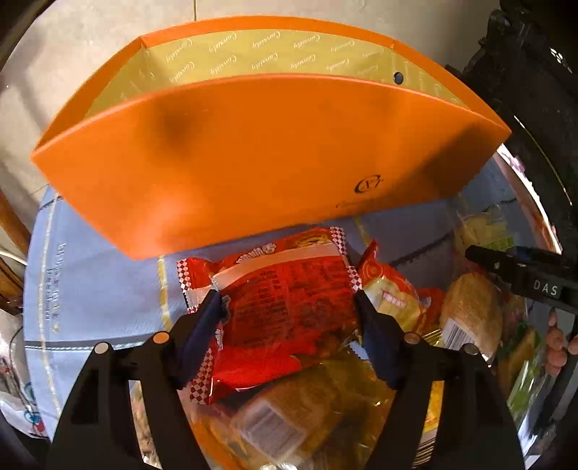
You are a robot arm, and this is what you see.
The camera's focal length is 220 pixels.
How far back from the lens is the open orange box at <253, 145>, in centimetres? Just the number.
8.5
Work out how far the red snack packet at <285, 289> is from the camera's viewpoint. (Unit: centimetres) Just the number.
11.0
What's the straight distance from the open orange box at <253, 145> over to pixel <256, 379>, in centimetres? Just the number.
10.5
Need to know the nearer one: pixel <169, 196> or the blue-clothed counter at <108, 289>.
pixel <169, 196>
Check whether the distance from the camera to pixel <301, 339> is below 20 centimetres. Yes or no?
yes
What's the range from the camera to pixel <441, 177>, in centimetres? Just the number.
15.5
